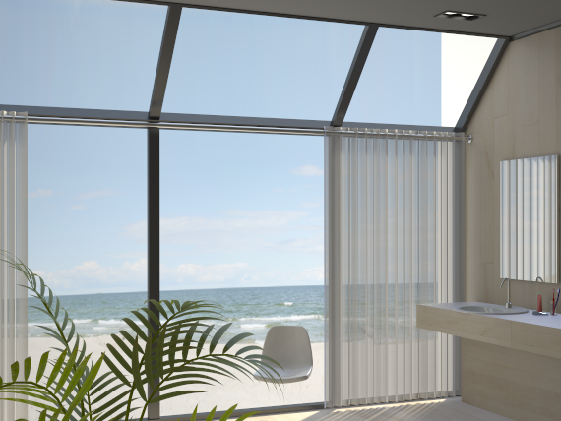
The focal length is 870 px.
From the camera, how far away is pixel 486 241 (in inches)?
260

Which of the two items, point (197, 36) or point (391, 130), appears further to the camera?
point (197, 36)

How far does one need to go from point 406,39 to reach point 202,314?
260 inches

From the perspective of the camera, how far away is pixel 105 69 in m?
16.2

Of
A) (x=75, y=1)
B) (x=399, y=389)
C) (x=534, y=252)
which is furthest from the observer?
(x=75, y=1)

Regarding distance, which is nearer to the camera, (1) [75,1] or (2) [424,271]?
(2) [424,271]

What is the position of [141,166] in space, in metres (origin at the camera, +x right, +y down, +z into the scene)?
(-2.58, -0.81, 16.31)

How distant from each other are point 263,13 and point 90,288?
1123 cm

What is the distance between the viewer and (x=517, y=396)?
6.02 m

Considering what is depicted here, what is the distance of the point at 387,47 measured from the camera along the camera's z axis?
1692 centimetres

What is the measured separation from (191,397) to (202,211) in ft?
11.5

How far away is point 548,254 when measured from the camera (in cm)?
588

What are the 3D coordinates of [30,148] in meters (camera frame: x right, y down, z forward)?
(-4.44, -1.11, 15.71)

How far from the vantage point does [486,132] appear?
6.62 metres

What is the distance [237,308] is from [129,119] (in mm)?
10912

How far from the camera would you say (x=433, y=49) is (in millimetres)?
16923

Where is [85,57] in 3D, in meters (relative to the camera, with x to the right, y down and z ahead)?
(-3.54, -2.78, 16.07)

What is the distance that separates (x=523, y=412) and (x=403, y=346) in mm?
1045

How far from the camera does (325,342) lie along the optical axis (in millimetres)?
6356

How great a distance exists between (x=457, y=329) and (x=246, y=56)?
11.5 m

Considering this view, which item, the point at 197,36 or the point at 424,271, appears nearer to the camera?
the point at 424,271

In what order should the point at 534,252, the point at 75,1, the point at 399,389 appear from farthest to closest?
1. the point at 75,1
2. the point at 399,389
3. the point at 534,252

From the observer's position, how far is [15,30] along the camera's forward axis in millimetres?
15653
